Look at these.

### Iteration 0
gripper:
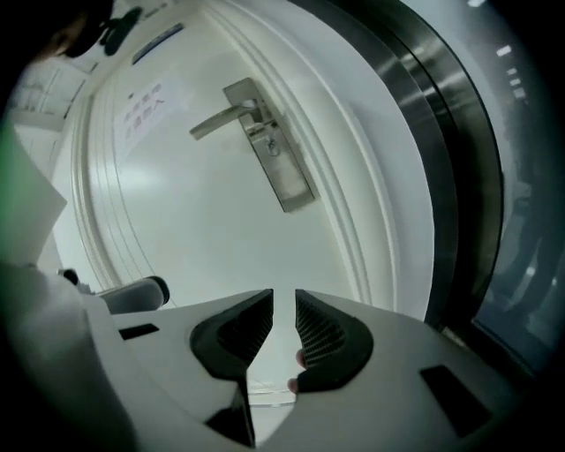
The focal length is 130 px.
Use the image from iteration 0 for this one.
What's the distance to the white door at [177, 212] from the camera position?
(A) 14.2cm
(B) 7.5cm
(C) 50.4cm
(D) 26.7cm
D


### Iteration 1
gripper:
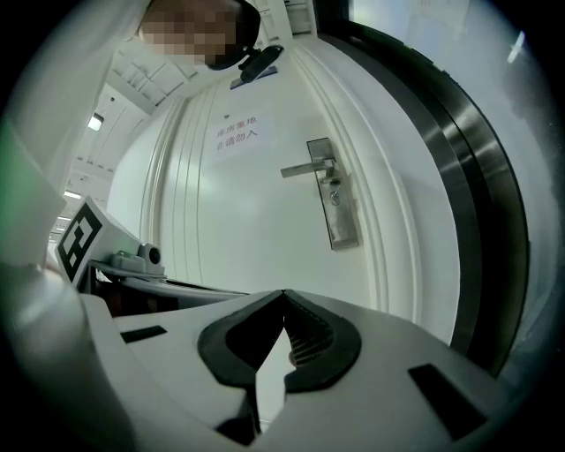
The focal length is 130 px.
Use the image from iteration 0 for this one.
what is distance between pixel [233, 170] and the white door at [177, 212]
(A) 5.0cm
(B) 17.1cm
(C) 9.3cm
B

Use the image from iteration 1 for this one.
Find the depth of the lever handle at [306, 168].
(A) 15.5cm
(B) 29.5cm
B

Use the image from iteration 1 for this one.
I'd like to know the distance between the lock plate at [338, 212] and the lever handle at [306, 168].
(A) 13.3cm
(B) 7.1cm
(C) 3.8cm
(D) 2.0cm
A

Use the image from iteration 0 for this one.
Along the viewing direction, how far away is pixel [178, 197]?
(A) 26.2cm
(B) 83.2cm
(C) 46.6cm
A

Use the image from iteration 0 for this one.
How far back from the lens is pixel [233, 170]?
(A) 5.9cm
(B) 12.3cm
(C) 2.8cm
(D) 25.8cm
D

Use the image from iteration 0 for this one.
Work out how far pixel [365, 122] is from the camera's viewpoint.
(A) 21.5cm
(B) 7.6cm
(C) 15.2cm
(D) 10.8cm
A

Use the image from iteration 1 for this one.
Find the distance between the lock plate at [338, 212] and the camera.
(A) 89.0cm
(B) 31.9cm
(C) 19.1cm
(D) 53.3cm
B

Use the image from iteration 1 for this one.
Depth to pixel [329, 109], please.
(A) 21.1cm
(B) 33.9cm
B

